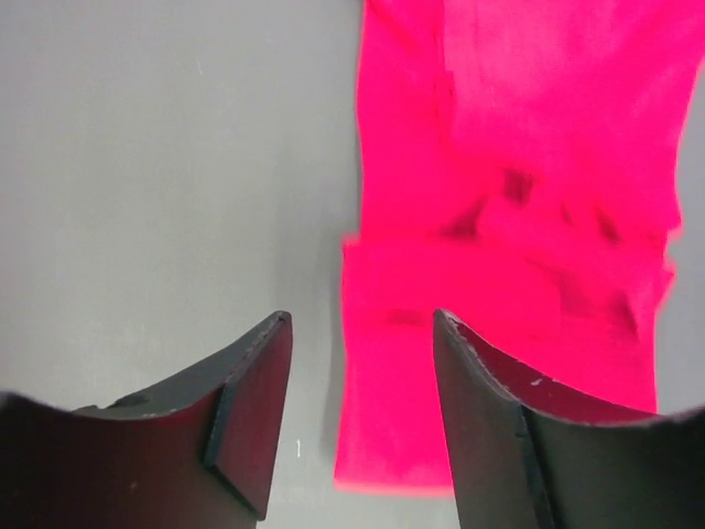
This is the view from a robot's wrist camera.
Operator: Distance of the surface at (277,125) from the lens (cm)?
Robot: Approximately 25.8 cm.
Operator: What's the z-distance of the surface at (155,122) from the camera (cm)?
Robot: Approximately 25.4 cm.
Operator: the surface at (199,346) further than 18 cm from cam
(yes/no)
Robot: Yes.
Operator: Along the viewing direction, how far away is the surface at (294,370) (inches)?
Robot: Approximately 10.2 in.
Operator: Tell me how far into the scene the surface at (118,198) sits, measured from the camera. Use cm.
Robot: Approximately 25.3 cm.
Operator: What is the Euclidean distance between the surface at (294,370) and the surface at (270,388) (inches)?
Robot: Approximately 6.0 in.
